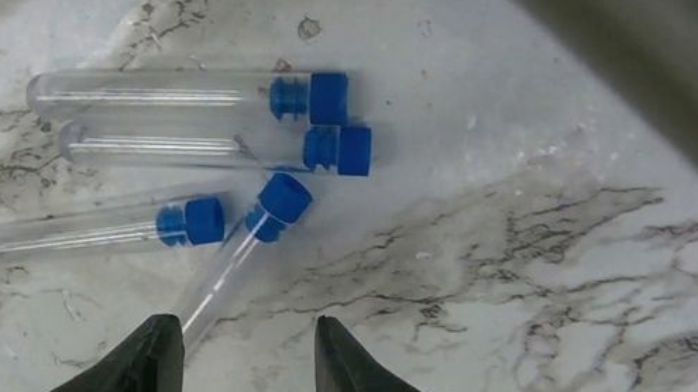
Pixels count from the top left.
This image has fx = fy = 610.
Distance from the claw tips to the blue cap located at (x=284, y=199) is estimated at 38mm.
